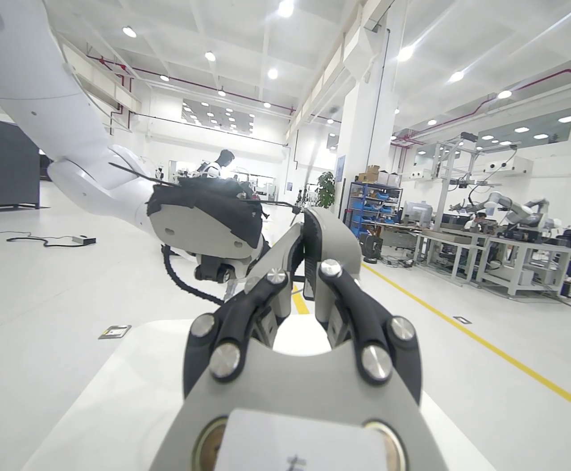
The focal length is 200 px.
How much farther away does the table at pixel (147,356) sit than point (112,395)? Use a full sentence.
Relative to the camera, the table at pixel (147,356) is deeper than point (112,395) by 0.08 m.
What depth would a depth sensor at the camera report for point (206,141)? Use a full sentence.
The range from the camera to point (206,141) is 7.38 m.
Compare point (163,117) with point (414,87): which one is closer to the camera? Use a full sentence.
Of point (163,117) and point (414,87), the camera is closer to point (414,87).
What's the depth to point (365,111)? Use a full sentence.
The depth of point (365,111) is 5.35 m.
From this vantage point, how far off is point (477,122)? Use a full sentence.
The scene depth at point (477,122) is 5.82 m.
What distance separates the table at pixel (147,356) from point (112,395)? Use a full sentence.
The real-world distance between the table at pixel (147,356) and point (112,395) is approximately 0.08 m.
How far into the scene is point (258,152), counting from the camera? Use a full sentence.
Point (258,152) is at a depth of 7.81 m.
Quick check: how far is point (477,122) from point (206,141)? Use a full sentence.
From point (477,122) to point (206,141) it is 8.82 m.
